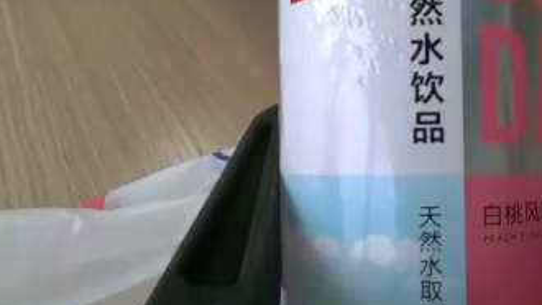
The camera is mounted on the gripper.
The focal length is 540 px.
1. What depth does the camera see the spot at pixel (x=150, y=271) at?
Around 15.7 cm
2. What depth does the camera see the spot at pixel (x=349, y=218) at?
Around 8.5 cm
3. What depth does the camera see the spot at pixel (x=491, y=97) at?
Around 7.9 cm
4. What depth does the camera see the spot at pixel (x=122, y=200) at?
Around 15.7 cm
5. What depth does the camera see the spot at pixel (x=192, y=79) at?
Around 33.4 cm
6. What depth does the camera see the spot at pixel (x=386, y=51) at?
Around 8.1 cm
